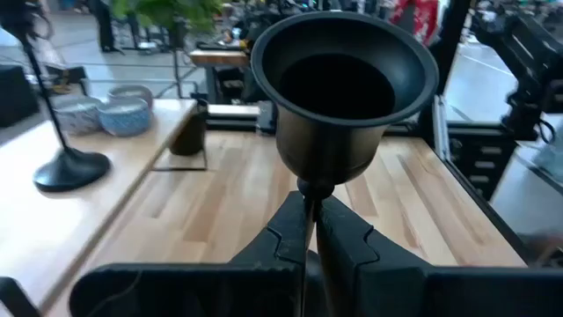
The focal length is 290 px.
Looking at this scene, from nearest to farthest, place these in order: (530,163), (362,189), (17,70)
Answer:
(362,189), (530,163), (17,70)

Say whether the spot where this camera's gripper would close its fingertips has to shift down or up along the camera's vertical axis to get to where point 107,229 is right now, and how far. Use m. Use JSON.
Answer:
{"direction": "down", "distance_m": 0.041}

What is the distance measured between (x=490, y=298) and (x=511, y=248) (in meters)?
0.486

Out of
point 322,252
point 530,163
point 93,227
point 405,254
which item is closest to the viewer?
point 405,254

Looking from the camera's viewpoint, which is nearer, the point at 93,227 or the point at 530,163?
the point at 93,227

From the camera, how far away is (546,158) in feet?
6.184

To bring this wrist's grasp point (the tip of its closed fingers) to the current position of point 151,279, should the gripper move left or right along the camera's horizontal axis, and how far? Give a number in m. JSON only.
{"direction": "left", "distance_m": 0.026}

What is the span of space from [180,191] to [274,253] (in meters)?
0.490

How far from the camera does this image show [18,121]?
107.56 inches

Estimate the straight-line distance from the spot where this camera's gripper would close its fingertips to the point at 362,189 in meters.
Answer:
0.436

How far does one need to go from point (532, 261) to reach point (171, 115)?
0.555 metres

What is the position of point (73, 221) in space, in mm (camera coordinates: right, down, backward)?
(-178, 52, -239)

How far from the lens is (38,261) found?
20.3cm

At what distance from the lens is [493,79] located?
3.301 metres

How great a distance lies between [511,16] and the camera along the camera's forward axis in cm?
71.9

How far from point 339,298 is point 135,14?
0.515m

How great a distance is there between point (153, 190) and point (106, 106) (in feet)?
0.604

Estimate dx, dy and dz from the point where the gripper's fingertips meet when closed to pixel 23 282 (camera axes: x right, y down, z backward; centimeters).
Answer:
(-18.3, 6.2, -7.9)

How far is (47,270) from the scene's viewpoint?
196 millimetres

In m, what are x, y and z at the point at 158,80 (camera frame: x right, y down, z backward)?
(-1.451, -0.932, -3.298)

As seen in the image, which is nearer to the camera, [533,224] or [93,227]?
[93,227]

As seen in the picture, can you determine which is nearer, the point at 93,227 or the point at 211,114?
the point at 93,227

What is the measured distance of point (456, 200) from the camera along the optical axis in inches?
19.53

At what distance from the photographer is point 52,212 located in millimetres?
248

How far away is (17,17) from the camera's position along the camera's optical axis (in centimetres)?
22.4

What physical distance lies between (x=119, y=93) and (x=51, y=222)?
25.3cm

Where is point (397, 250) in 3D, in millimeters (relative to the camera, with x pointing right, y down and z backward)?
(25, 20, -63)
